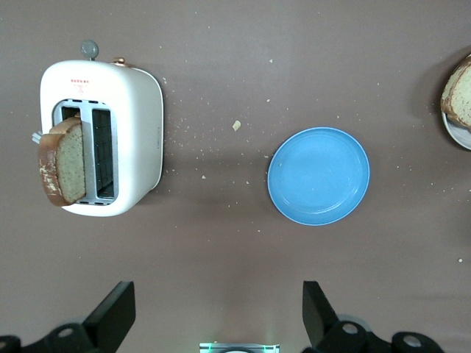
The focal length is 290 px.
Query: Would turning the camera right swing it toward or away from the toaster?
Options: toward | away from
Result: away from
Query: Should a planner that only sees the right half of the picture be able to grasp the toaster?
Options: yes | no
Result: no
Query: If you cut the photo in half but wanted to keep the blue plate at (x=319, y=168), which half would you keep, right or left?
Options: right | left
Result: right
